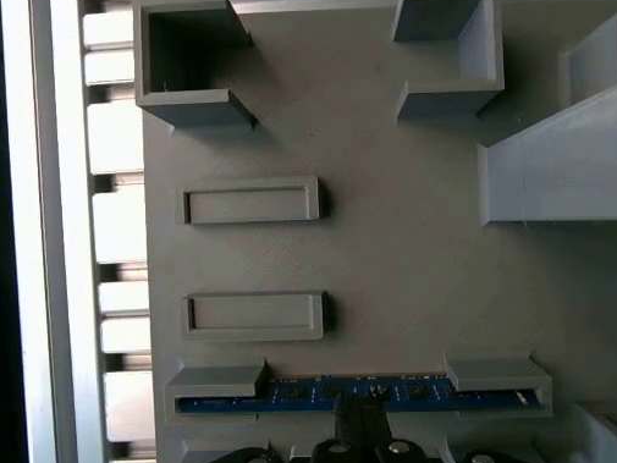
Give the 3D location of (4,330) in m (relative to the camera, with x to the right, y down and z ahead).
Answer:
(-0.672, 0.219, 1.095)

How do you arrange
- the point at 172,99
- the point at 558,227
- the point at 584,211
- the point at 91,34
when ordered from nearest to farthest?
the point at 584,211 → the point at 172,99 → the point at 558,227 → the point at 91,34

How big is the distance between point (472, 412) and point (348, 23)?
0.161m

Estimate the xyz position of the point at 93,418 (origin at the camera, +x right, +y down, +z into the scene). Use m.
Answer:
(-0.096, 0.083, 0.220)

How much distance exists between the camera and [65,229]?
219mm

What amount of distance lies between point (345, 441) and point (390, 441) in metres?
0.011

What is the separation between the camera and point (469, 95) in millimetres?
165

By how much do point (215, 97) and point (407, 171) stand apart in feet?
0.271

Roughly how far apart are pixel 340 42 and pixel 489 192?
0.087m

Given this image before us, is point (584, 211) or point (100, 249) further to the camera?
point (100, 249)

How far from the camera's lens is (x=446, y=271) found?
0.200 metres

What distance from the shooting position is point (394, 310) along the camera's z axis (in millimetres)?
202

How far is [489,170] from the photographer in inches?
7.48

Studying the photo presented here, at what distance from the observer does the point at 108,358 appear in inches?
8.73

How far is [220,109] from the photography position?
175mm

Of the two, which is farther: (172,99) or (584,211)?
(172,99)

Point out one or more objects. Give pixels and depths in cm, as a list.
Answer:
- ram (295, 391): 19.4 cm

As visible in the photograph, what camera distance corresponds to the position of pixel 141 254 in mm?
216
